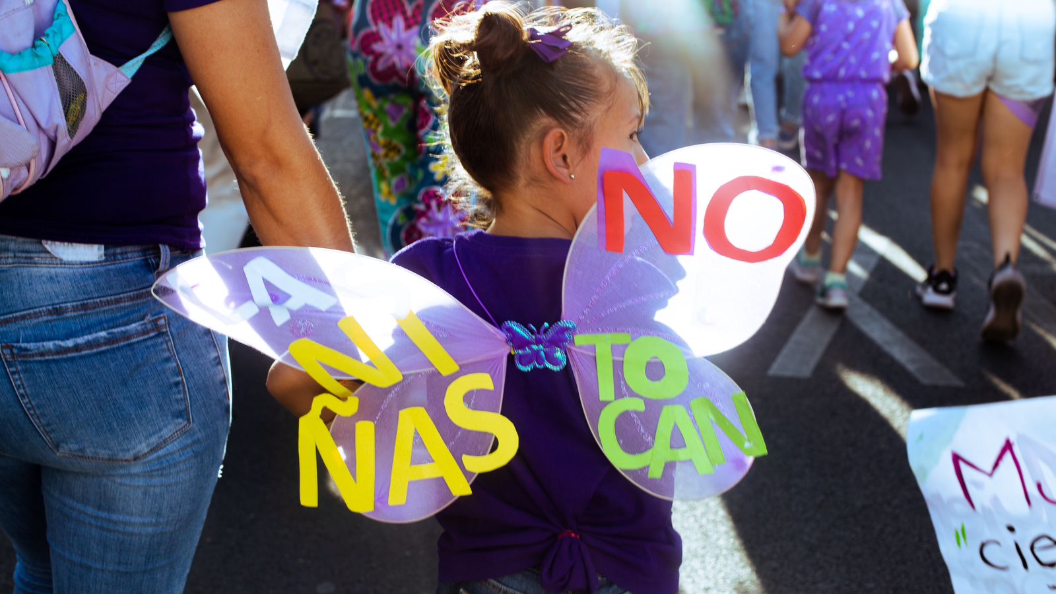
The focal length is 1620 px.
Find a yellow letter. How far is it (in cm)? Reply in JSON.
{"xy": [332, 456], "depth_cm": 156.2}
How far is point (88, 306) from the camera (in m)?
1.566
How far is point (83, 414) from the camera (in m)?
1.561
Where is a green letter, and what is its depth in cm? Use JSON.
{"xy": [728, 428], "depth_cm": 158.5}
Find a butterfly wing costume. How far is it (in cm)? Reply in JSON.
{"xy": [608, 335], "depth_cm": 158.7}
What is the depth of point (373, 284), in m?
1.544
